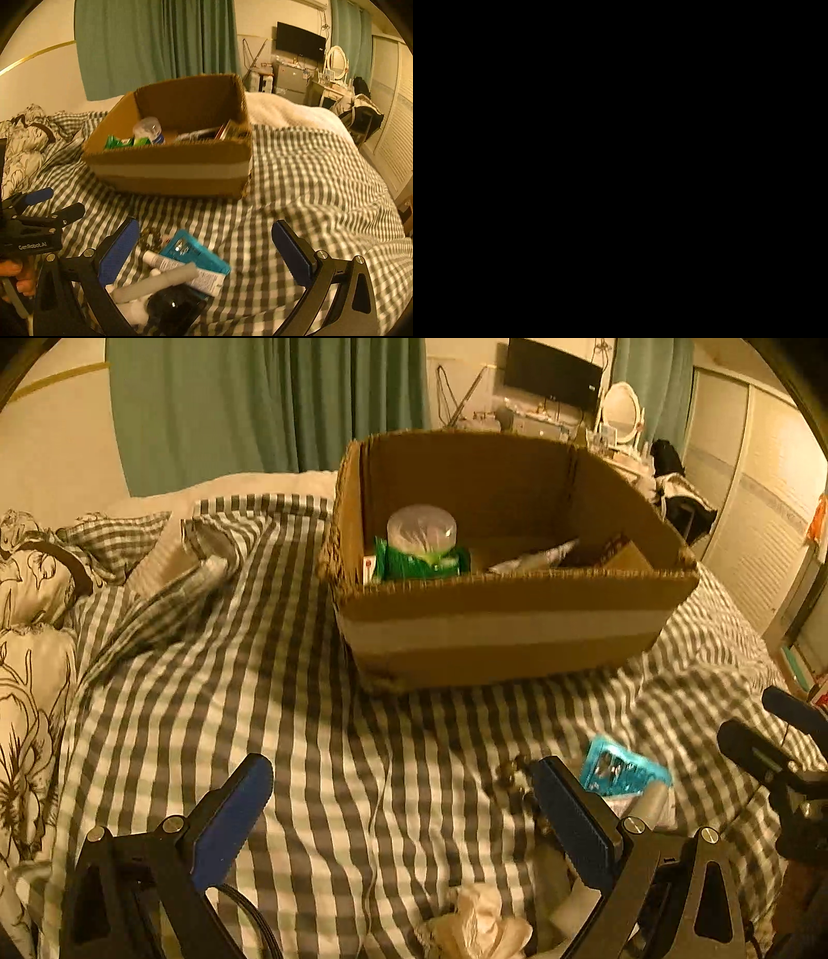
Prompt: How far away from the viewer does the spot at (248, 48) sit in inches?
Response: Somewhere near 61.3in.

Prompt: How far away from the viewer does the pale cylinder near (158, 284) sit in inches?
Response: Somewhere near 5.9in.

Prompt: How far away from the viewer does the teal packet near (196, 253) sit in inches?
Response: Somewhere near 7.9in.

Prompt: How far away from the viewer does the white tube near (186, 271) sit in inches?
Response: Somewhere near 6.4in.

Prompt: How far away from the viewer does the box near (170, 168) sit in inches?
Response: Somewhere near 8.1in.

